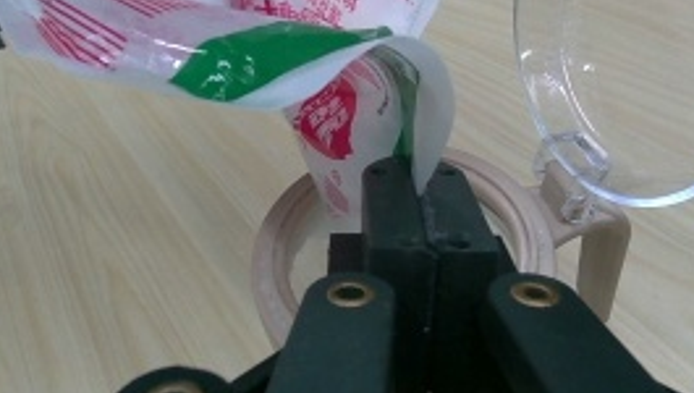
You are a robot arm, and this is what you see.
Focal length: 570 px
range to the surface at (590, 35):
0.150 m
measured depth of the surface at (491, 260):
0.082 m
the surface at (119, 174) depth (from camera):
0.328 m
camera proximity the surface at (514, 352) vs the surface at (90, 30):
the surface at (514, 352)
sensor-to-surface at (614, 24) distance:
0.146 m
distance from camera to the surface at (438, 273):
0.082 m
